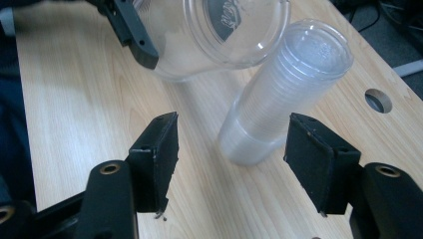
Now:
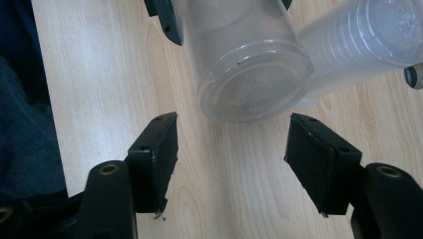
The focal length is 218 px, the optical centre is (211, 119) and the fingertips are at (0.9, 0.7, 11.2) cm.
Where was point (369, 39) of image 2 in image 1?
[297, 64]
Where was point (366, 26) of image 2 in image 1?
[290, 55]
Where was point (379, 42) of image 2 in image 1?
[305, 64]
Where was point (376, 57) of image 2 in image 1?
[309, 76]
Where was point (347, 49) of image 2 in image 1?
[289, 79]
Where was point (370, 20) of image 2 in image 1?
[291, 51]
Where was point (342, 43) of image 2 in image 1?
[283, 75]
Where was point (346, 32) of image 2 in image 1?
[280, 65]
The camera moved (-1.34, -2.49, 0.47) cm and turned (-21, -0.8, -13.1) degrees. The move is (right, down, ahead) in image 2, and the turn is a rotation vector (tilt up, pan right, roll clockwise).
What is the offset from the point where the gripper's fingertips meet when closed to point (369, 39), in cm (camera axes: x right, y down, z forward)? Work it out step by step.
Match in image 1: (297, 64)
Lens distortion: small
Without the rotation = (297, 64) rotated by (21, 0.8, 13.1) degrees = (337, -7)
Disparity in y = -7 - 39 = -46 px
Pixels from centre = -7 - 119 = -126 px
Depth = (focal length * move down - pixels from centre * move ahead) / disparity = (218 * (-2.49) - (-126) * 0.47) / (-46) = (-542.82 - (-59.22)) / (-46) = -483.6 / (-46) = 10.5 cm
Right of the camera = (x - centre x) * depth / focal length = (369 - 211) * 10.5 / 218 = 7.6 cm
Down from the camera = (y - centre y) * depth / focal length = (39 - 119) * 10.5 / 218 = -3.9 cm
From the fingertips = (right, down, depth) - fingertips = (7.6, -3.9, 10.5) - (0.9, 0.7, 11.2) = (6.7, -4.6, -0.7) cm
Between the fingers? no
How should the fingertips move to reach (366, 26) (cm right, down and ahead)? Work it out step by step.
Match in image 1: (290, 55)
Lens distortion: small
Without the rotation = (290, 55) rotated by (21, 0.8, 13.1) degrees = (334, -21)
Disparity in y = -21 - 26 = -47 px
Pixels from centre = -21 - 119 = -140 px
Depth = (focal length * move down - pixels from centre * move ahead) / disparity = (218 * (-2.49) - (-140) * 0.47) / (-47) = (-542.82 - (-65.8)) / (-47) = -477.02 / (-47) = 10.1 cm
Right of the camera = (x - centre x) * depth / focal length = (366 - 211) * 10.1 / 218 = 7.2 cm
Down from the camera = (y - centre y) * depth / focal length = (26 - 119) * 10.1 / 218 = -4.3 cm
From the fingertips = (right, down, depth) - fingertips = (7.2, -4.3, 10.1) - (0.9, 0.7, 11.2) = (6.3, -5.0, -1.1) cm
Between the fingers? no
